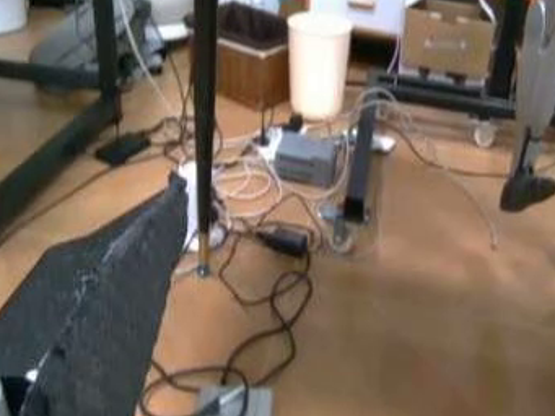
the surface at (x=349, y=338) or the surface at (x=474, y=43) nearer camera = the surface at (x=349, y=338)
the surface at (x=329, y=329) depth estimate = 4 ft
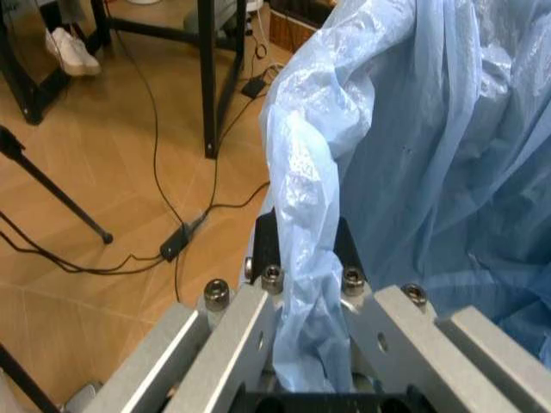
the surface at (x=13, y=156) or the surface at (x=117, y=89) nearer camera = the surface at (x=13, y=156)
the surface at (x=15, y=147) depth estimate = 2 ft
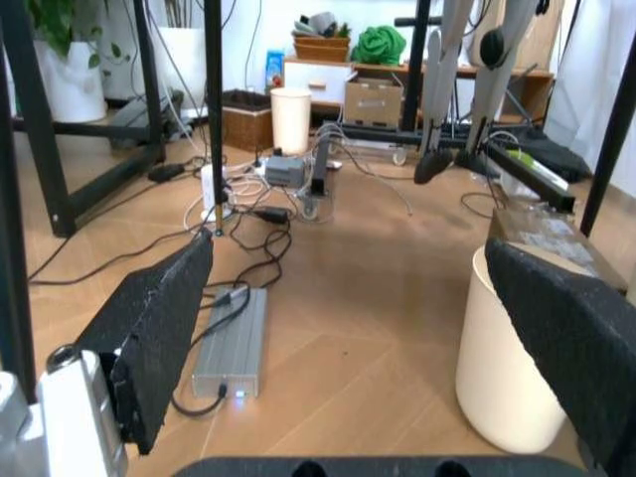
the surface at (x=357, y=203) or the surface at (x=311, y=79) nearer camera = the surface at (x=357, y=203)
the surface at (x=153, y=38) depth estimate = 7 ft
